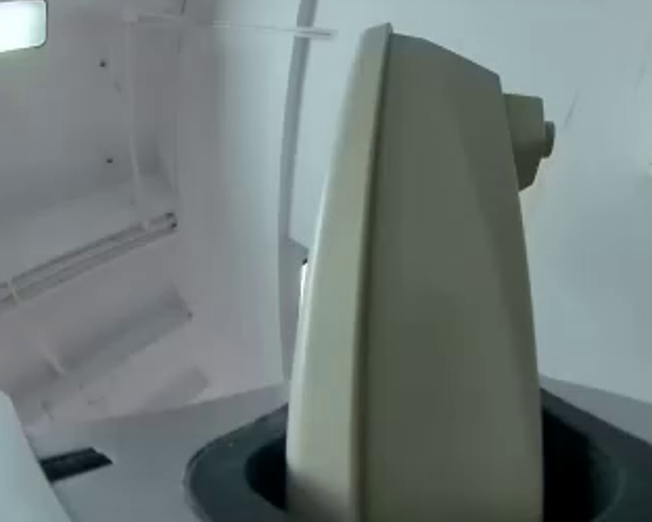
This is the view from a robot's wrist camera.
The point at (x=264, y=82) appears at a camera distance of 4.8 ft.
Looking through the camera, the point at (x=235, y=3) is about 4.6 ft away.
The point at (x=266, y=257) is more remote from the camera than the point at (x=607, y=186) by 4.7 ft.
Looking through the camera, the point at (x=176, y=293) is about 13.1 ft away.
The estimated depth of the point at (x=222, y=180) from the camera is 7.0 ft.
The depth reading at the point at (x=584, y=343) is 3.2 ft.
